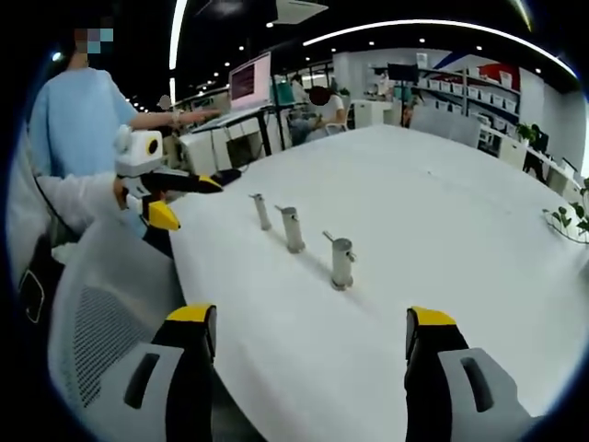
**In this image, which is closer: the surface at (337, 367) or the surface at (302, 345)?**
The surface at (337, 367)

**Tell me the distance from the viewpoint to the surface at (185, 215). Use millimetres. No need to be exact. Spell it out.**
Four hundred four millimetres

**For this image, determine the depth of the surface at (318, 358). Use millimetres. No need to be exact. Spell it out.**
One hundred fifty-four millimetres

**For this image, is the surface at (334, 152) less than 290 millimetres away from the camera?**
Nope

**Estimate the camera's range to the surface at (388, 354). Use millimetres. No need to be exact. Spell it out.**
One hundred forty-four millimetres

